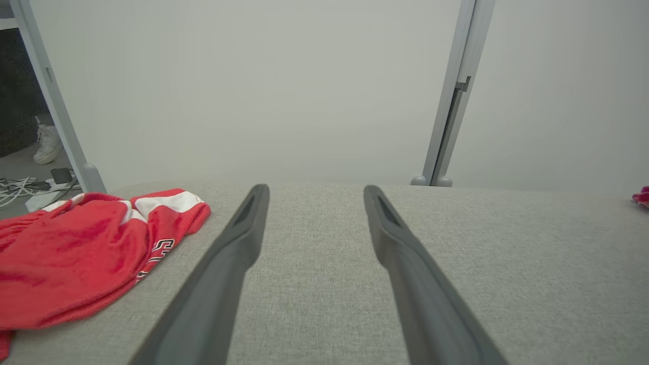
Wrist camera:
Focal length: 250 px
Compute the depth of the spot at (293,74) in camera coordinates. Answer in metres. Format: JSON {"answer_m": 0.579}
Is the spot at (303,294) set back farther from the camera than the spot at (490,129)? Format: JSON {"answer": false}
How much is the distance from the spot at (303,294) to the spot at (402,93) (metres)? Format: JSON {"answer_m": 0.525}
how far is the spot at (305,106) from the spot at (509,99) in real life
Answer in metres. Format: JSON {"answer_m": 0.493}
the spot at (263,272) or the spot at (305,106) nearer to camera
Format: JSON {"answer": "spot at (263,272)"}
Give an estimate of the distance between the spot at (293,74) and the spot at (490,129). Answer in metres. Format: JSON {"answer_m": 0.509}
